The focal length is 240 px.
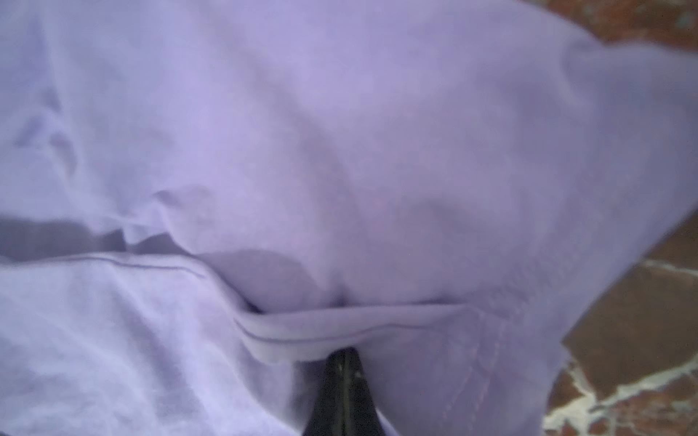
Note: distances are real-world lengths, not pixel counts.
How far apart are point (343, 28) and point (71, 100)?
93 mm

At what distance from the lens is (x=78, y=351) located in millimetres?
103

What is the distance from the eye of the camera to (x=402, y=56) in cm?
7.3

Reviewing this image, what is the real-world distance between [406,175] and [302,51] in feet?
0.16

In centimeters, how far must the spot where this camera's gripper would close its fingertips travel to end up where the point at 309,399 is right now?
1.9

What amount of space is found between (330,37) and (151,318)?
11.6 cm

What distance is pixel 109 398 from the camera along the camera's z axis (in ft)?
0.35

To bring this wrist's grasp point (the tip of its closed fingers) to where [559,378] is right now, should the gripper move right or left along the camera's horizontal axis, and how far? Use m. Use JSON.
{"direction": "right", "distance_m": 0.080}

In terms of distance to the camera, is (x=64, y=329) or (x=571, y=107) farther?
(x=64, y=329)

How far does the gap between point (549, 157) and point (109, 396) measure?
19.1cm

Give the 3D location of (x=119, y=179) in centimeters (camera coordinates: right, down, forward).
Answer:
(-7.7, -1.3, 8.6)

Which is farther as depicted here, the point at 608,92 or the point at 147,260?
the point at 147,260

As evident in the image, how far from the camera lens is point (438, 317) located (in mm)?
85

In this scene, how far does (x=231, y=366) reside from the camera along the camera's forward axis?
9.6 centimetres

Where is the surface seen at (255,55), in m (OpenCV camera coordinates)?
(-0.026, -0.047, 0.075)

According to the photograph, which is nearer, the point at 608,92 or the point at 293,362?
the point at 608,92

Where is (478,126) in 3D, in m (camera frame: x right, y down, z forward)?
(0.042, -0.027, 0.075)

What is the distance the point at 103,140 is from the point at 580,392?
0.615 feet

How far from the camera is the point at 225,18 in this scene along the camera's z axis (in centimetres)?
7.4

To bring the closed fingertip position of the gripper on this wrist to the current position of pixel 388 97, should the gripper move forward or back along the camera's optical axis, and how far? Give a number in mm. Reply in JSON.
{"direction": "back", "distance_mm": 19}

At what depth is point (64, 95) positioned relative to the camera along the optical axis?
0.270ft

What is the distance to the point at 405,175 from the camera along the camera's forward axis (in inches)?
3.14

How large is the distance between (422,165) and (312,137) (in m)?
0.04

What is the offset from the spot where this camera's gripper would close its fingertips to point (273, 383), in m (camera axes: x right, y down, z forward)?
(-0.025, 0.010, 0.002)

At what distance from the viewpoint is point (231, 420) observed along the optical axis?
10.5 centimetres
